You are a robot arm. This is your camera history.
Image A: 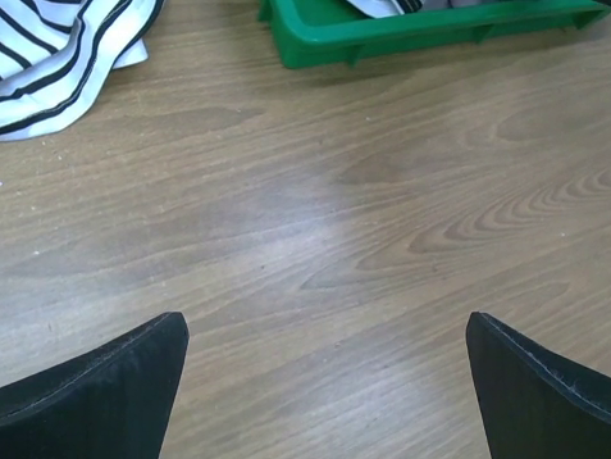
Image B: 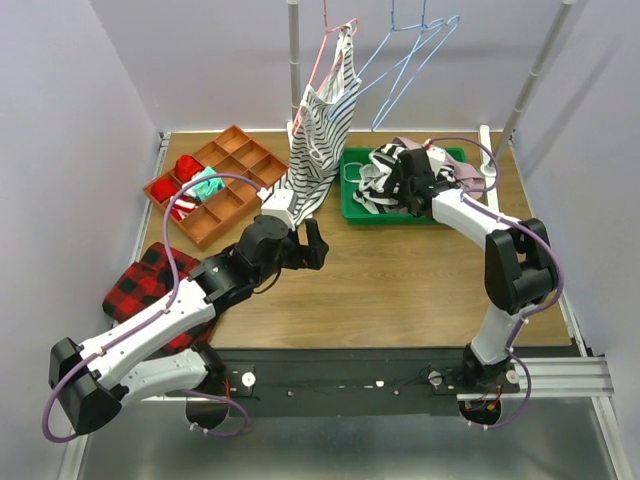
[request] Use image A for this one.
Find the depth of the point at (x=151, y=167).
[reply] Roughly 344mm
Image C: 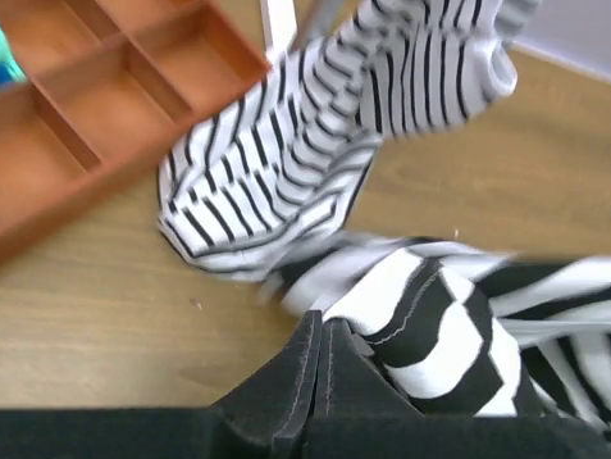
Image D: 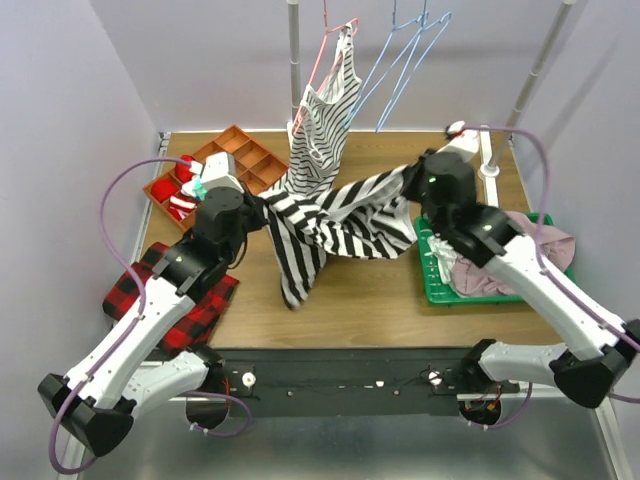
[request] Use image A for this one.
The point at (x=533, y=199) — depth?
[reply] Roughly 426mm
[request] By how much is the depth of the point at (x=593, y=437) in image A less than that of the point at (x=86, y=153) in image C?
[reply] 328mm
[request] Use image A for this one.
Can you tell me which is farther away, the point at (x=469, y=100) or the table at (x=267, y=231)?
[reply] The point at (x=469, y=100)
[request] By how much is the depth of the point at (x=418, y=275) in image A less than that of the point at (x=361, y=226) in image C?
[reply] 111mm
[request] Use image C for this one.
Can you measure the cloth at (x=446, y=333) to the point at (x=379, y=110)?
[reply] Roughly 243mm
